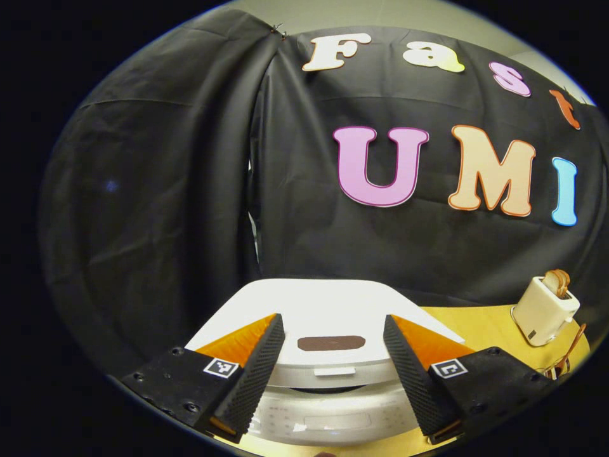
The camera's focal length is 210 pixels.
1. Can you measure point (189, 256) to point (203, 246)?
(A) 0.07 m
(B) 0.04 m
A
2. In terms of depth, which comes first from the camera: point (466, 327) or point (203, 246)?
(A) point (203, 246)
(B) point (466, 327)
B
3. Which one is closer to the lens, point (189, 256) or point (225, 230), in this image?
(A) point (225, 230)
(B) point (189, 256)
B
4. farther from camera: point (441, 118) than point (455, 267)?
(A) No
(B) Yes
A
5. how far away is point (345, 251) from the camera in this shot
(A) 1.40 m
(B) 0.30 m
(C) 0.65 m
C
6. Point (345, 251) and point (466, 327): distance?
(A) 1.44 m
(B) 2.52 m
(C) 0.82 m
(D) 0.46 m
D
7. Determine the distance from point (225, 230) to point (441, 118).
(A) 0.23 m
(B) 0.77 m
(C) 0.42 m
B
